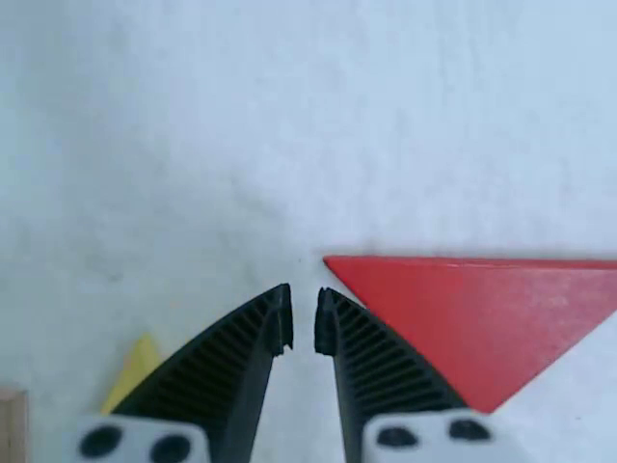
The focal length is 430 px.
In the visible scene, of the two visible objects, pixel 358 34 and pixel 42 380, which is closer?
pixel 358 34

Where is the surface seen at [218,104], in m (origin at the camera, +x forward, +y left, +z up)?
(0.127, 0.029, 0.037)

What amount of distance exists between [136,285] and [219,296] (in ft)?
0.089

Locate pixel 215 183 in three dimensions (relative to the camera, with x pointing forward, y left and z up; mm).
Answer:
(131, 31, 15)

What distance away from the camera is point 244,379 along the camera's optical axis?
0.091 metres

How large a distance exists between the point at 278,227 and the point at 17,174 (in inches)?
3.25

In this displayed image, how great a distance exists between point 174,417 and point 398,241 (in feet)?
0.255

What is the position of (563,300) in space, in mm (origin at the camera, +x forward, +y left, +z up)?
(125, -70, -20)

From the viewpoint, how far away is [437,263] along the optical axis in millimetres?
127

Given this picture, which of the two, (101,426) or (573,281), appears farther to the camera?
(573,281)

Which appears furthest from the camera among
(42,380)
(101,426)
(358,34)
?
(42,380)

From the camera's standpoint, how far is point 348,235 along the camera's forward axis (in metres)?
0.131

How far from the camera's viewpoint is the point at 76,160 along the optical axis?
133 millimetres

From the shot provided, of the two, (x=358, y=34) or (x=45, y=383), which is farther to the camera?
(x=45, y=383)

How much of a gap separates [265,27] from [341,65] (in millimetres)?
24

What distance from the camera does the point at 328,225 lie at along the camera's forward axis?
0.430ft

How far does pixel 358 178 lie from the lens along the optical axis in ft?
0.421

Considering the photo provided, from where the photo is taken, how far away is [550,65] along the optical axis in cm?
11.9

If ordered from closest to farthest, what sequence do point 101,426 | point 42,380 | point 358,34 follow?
point 101,426 < point 358,34 < point 42,380

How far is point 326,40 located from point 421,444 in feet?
0.338

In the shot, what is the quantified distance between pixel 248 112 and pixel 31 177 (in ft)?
0.234

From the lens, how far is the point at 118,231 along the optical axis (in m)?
0.136

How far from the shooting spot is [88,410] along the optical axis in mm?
150
